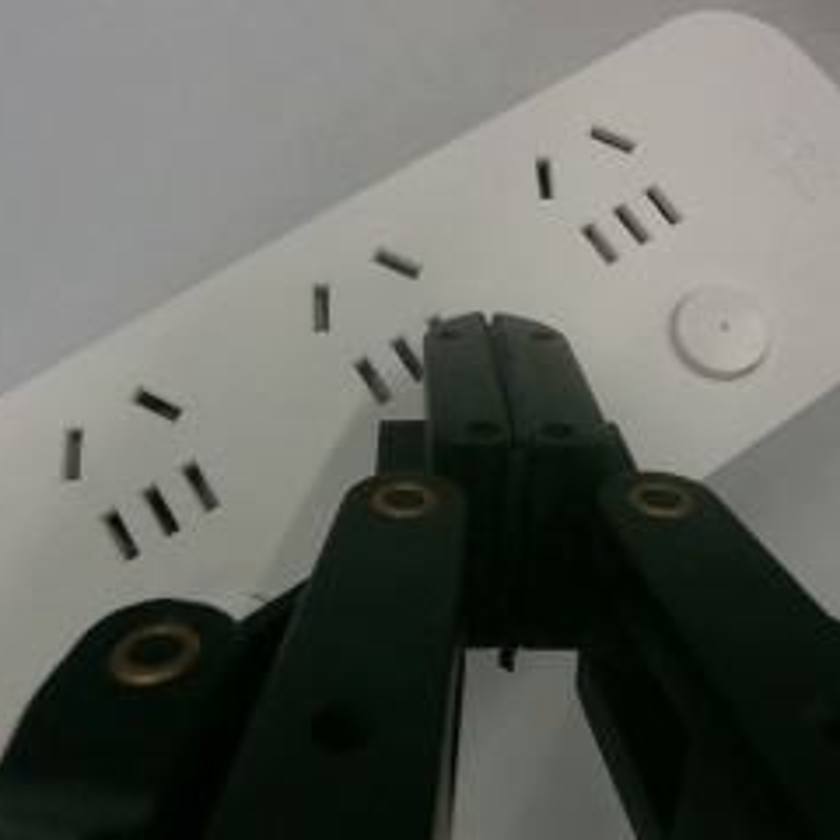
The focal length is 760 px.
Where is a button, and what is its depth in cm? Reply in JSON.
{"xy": [719, 334], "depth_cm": 11.5}
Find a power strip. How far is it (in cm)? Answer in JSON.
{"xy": [274, 369], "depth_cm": 11.4}
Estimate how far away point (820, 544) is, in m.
0.140
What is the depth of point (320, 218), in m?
0.121
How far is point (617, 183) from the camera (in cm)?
12.3
